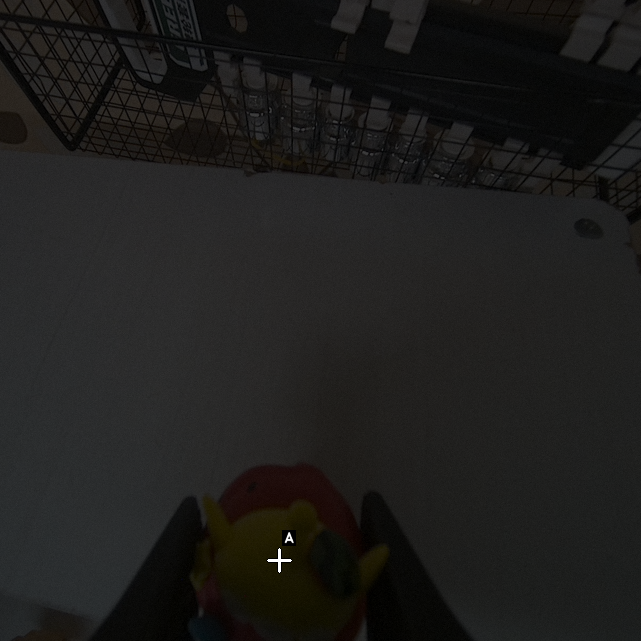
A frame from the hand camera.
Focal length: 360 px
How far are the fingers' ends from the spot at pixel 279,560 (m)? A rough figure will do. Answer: 0.03 meters
